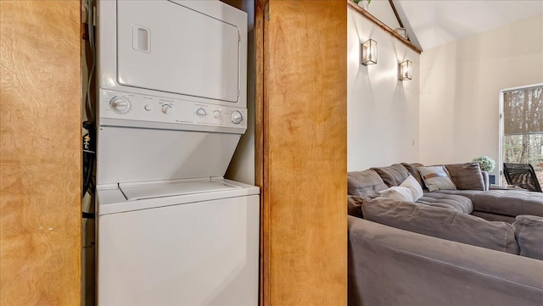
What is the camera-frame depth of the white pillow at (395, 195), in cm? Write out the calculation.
Opposite edges: (378, 192), (414, 196)
Actual span across the line of sight: about 29.6 cm
Span in pixels = sqrt((414 - 378)^2 + (196 - 192)^2) = 36 px
Focal length: about 250 px
Depth = focal length * actual span / span in pixels = 250 * 29.6 / 36 = 205.6 cm
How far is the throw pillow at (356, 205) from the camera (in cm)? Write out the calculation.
Opposite edges: (355, 196), (355, 216)
Actual span across the line of sight: about 12.9 cm
Span in pixels = 216 - 196 = 20 px
Depth = focal length * actual span / span in pixels = 250 * 12.9 / 20 = 161.2 cm
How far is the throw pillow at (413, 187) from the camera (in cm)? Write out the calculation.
Opposite edges: (405, 179), (422, 196)
Actual span across the line of sight: about 26.5 cm
Span in pixels = sqrt((422 - 405)^2 + (196 - 179)^2) = 24 px
Depth = focal length * actual span / span in pixels = 250 * 26.5 / 24 = 276.0 cm
